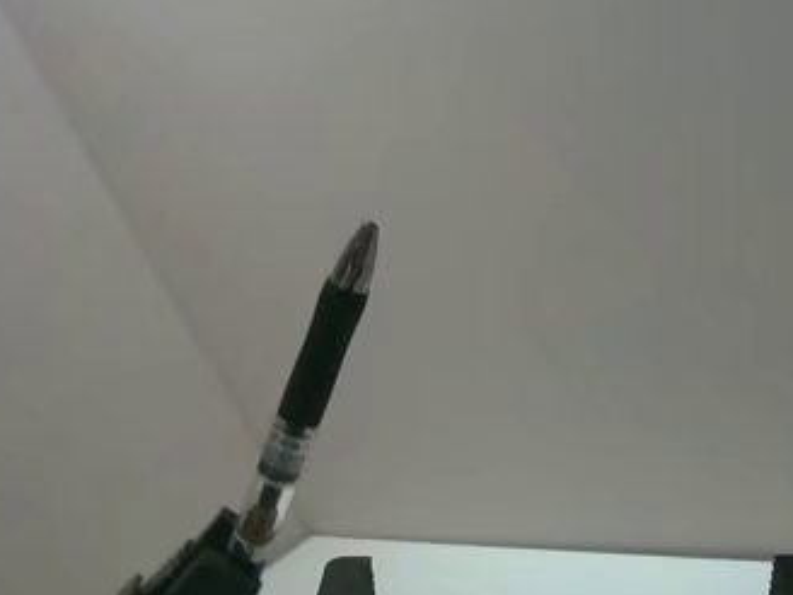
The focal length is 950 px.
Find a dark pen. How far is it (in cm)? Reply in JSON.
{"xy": [344, 298], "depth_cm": 22.5}
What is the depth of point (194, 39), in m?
0.686
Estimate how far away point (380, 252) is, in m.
0.677
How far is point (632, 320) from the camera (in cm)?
55.0
